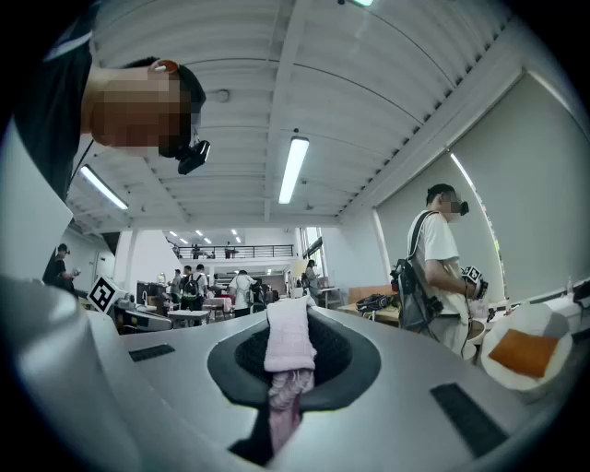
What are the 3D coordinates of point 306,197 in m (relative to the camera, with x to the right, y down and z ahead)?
(0.150, -0.898, 2.949)

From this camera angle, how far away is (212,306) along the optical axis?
12.030 ft

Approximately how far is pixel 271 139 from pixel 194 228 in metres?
2.804

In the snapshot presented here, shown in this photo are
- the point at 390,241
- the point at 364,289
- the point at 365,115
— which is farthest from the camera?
the point at 364,289

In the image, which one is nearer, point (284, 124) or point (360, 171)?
point (284, 124)

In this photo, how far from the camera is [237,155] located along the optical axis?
1.722 meters

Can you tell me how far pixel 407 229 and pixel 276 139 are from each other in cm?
248.4

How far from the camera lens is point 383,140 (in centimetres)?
164.6

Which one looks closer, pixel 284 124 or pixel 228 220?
pixel 284 124

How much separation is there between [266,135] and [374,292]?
3304 millimetres

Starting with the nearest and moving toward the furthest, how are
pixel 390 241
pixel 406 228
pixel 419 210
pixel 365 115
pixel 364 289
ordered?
pixel 365 115 < pixel 419 210 < pixel 406 228 < pixel 390 241 < pixel 364 289

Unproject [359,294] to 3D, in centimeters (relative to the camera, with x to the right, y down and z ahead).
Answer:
(140.4, 131.4, 302.5)

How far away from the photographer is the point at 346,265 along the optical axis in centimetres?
374.1

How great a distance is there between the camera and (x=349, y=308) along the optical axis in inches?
89.85

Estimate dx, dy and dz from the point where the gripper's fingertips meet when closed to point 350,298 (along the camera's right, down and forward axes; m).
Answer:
(1.318, 1.467, 3.197)

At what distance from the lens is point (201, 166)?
1.738 m

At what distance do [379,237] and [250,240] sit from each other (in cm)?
507.4

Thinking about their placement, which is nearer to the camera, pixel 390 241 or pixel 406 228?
pixel 406 228

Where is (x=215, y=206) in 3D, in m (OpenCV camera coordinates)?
(-1.863, -0.730, 2.759)

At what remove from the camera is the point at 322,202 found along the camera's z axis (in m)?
3.192

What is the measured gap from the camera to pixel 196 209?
2.758 metres

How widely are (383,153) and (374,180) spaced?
62.0 centimetres

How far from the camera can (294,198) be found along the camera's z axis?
294.1 centimetres

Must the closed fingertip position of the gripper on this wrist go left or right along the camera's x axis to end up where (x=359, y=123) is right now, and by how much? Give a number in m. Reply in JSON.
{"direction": "right", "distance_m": 0.791}

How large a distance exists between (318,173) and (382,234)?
176.7cm

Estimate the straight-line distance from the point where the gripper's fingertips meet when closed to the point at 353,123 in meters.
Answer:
2.138

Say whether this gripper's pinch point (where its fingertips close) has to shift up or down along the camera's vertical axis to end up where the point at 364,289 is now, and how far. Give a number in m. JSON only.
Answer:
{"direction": "down", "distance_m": 1.096}
